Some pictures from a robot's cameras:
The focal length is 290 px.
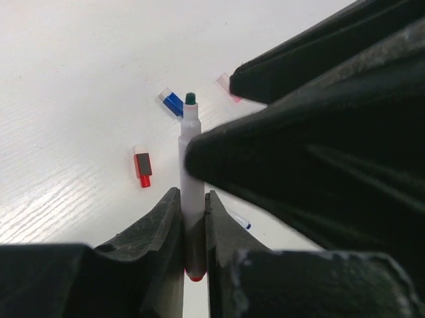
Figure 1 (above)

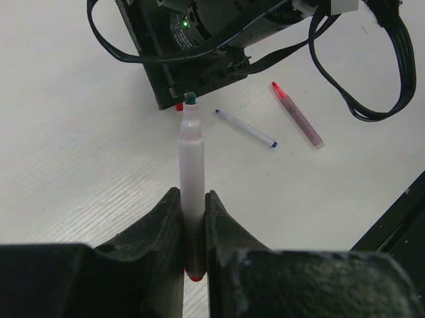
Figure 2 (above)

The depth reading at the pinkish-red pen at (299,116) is 374 mm.
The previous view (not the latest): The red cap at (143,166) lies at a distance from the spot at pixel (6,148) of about 118 mm.
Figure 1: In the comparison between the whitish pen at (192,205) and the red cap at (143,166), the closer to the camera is the whitish pen.
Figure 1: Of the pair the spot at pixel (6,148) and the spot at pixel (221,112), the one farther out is the spot at pixel (221,112).
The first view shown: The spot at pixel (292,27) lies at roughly 439 mm from the camera.
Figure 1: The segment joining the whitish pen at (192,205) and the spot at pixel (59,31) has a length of 272 mm.
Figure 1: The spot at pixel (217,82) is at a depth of 356 mm.
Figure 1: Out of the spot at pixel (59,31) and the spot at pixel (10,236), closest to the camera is the spot at pixel (10,236).
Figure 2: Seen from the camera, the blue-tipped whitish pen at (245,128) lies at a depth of 357 mm.
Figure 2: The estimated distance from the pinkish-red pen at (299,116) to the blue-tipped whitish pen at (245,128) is 75 mm.
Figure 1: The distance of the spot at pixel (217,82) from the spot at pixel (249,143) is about 297 mm.
